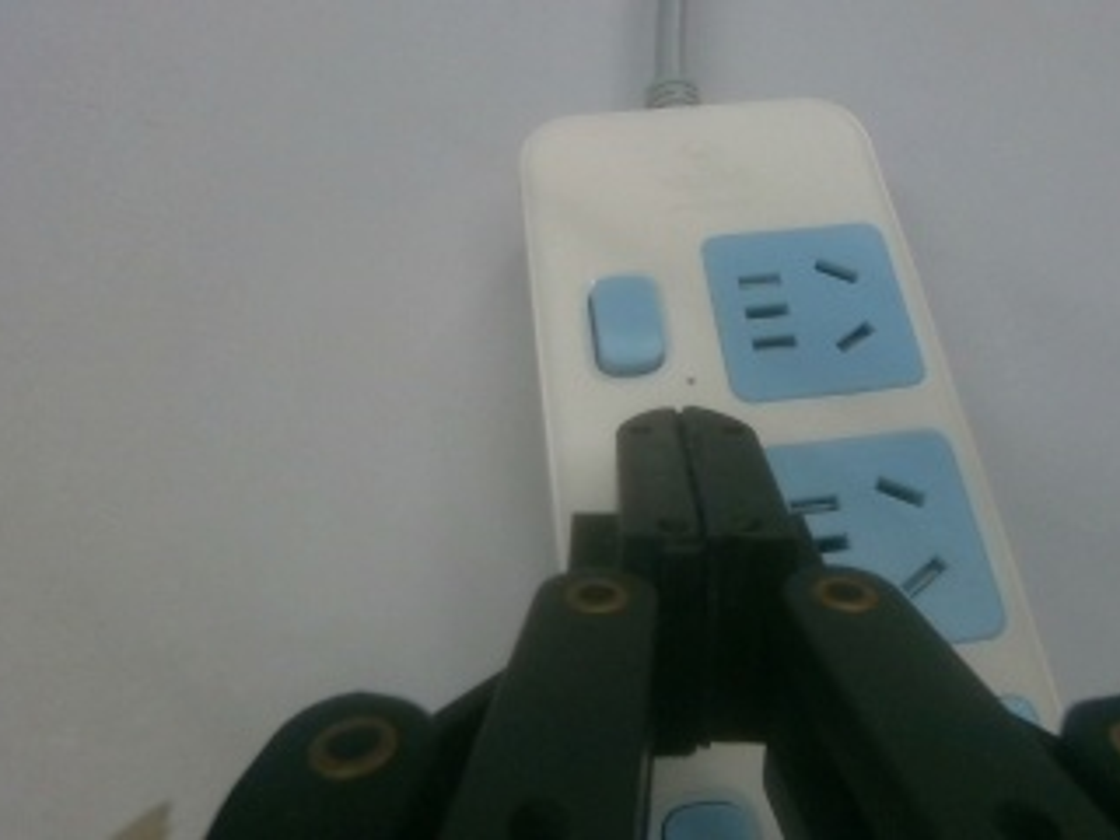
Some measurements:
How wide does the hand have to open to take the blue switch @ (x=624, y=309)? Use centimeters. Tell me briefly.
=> Around 1.2 cm across.
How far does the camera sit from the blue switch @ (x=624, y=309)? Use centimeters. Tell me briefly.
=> 13.4 cm.
